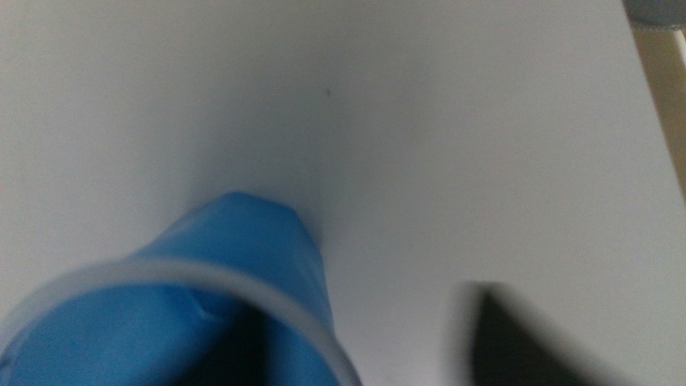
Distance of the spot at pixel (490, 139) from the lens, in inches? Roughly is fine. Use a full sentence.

The spot at pixel (490, 139) has a depth from the camera of 6 inches.

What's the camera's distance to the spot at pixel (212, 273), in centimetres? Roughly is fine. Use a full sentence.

The distance between the lens and the spot at pixel (212, 273) is 15 centimetres.

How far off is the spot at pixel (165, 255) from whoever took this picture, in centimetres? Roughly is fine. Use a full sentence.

The estimated depth of the spot at pixel (165, 255) from the camera is 16 centimetres.

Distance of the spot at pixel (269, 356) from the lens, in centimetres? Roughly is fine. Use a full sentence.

Relative to the camera, the spot at pixel (269, 356) sits at a depth of 9 centimetres.

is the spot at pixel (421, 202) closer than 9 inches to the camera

Yes.

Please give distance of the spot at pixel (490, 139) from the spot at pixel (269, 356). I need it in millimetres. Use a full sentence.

A string stretched from the spot at pixel (490, 139) to the spot at pixel (269, 356) would measure 94 millimetres.

